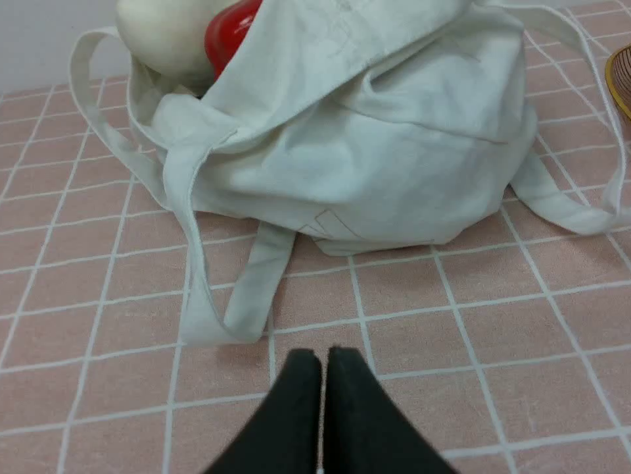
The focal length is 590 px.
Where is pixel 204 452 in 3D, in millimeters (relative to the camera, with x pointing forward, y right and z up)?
(254, -48, -92)

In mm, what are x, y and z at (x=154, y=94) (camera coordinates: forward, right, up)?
(330, -90, 79)

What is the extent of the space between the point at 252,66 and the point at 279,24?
21 millimetres

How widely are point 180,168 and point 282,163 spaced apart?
44mm

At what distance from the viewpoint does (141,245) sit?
35.9cm

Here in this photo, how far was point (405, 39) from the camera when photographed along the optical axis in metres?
0.25

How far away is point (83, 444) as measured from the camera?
0.26 meters

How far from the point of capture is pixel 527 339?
0.933 feet

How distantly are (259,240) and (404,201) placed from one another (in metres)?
0.11

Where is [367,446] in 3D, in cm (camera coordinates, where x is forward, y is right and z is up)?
(8.0, 0.7, -2.8)

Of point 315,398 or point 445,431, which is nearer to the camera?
point 315,398

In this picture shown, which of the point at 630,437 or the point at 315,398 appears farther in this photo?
the point at 630,437

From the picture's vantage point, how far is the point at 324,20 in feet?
0.83

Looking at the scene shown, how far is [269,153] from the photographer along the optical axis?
0.26 m

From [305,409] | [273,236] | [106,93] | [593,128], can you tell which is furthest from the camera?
[106,93]

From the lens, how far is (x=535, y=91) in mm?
457

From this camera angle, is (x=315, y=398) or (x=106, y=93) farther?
(x=106, y=93)

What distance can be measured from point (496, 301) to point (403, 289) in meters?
0.05

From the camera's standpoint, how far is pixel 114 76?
0.53 meters

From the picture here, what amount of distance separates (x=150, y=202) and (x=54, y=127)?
0.15m

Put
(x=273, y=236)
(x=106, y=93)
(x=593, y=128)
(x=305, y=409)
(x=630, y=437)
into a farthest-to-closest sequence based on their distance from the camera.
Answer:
(x=106, y=93) → (x=593, y=128) → (x=273, y=236) → (x=630, y=437) → (x=305, y=409)

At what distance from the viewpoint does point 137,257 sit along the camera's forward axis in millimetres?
351

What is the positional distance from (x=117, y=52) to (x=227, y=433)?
387mm
